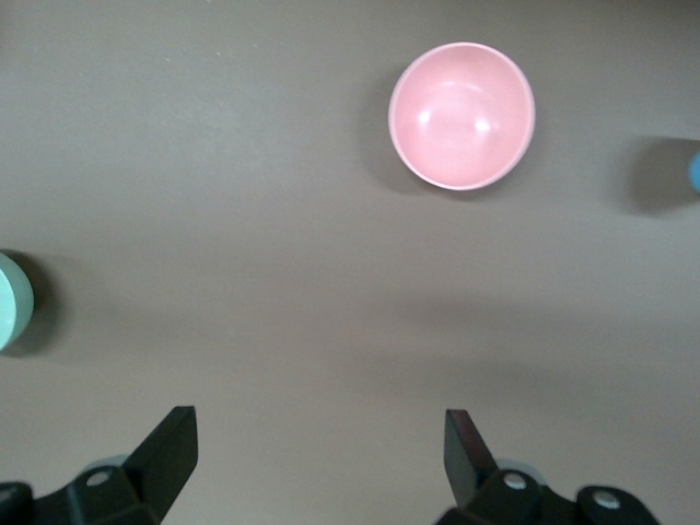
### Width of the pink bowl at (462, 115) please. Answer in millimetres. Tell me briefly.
The pink bowl at (462, 115) is roughly 139 mm across.

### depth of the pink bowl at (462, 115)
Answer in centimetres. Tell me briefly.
In camera coordinates, the pink bowl at (462, 115) has a depth of 44.3 cm.

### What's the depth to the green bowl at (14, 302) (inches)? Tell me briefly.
The green bowl at (14, 302) appears at a camera distance of 18.1 in.

